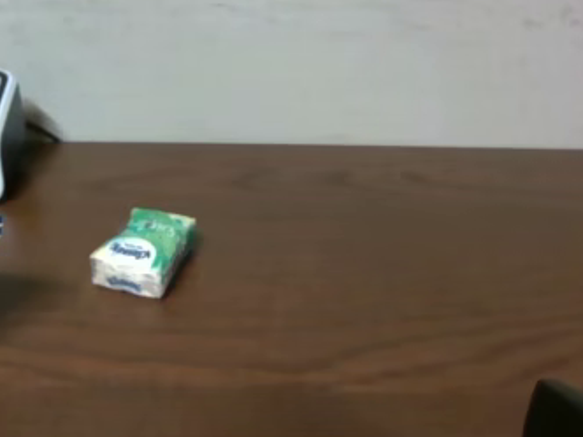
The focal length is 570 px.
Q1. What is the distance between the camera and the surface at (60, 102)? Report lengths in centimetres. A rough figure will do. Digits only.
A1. 56

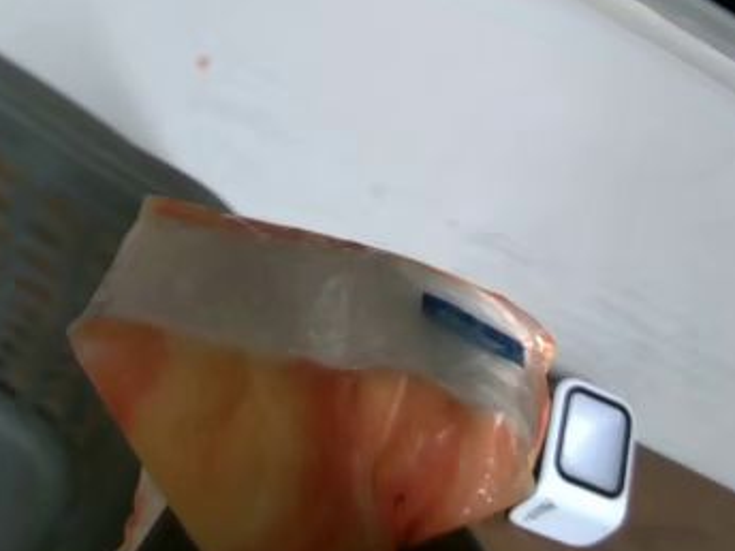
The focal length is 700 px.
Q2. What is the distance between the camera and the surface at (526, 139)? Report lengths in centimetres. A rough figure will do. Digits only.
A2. 52

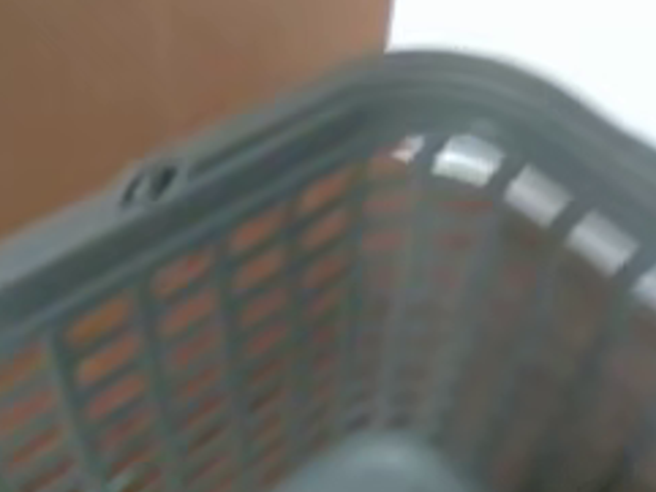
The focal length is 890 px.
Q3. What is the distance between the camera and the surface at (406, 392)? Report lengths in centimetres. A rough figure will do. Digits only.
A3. 49

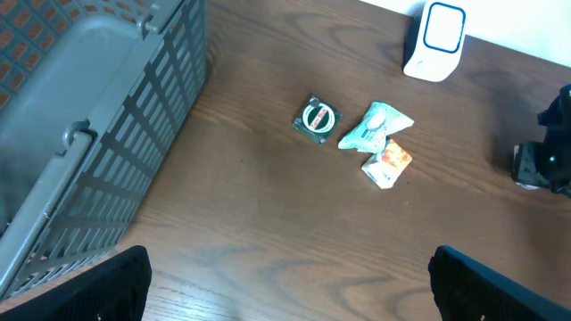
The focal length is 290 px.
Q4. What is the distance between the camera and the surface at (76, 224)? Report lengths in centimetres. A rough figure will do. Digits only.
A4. 25

